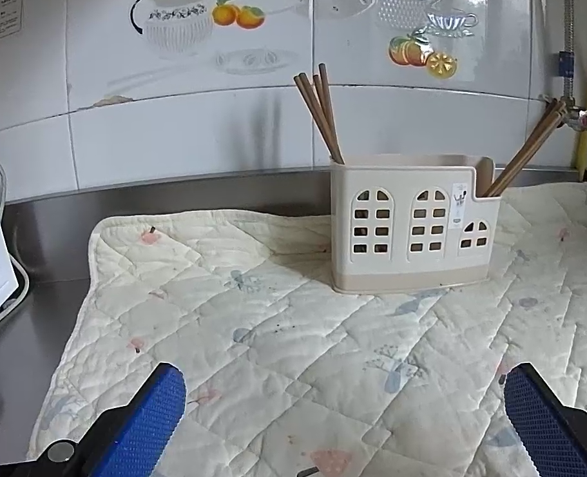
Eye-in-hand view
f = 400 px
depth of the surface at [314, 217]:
485 mm
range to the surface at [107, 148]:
481 mm
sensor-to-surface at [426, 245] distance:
412 mm
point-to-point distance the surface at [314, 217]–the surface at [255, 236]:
79 mm
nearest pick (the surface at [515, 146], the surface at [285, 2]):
the surface at [285, 2]
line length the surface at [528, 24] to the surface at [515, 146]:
198 mm
